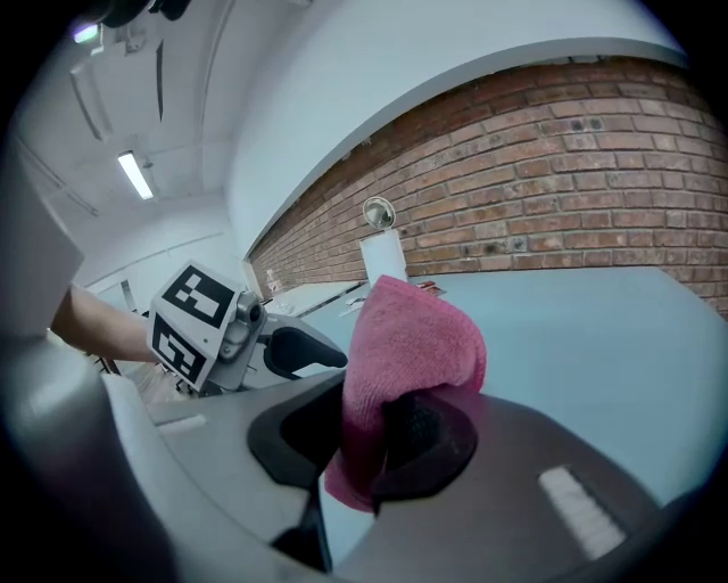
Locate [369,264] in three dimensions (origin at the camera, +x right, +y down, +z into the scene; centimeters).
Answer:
(0.8, -7.4, 58.4)

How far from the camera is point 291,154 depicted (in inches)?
32.94

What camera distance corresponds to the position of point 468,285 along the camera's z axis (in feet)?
1.596

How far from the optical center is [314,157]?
2.386ft

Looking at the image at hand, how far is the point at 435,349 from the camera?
0.266 feet

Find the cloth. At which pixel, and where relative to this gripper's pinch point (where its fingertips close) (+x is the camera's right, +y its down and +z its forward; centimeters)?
(411,338), offset (3.0, -2.6, -2.0)

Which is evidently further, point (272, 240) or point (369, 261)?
point (272, 240)

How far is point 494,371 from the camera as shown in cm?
18.6

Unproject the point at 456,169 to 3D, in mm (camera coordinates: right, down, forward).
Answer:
(309, -404, 485)

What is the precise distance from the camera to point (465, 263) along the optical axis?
585 mm

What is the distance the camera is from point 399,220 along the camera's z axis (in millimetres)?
711

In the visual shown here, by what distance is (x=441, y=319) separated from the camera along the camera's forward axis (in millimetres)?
92

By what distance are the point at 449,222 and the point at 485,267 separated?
0.204m

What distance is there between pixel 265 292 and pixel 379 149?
3.083m

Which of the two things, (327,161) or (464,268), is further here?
(327,161)

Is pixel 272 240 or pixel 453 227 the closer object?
pixel 453 227

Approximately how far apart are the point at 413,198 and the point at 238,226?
9.646 feet

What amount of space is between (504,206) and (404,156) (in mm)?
420
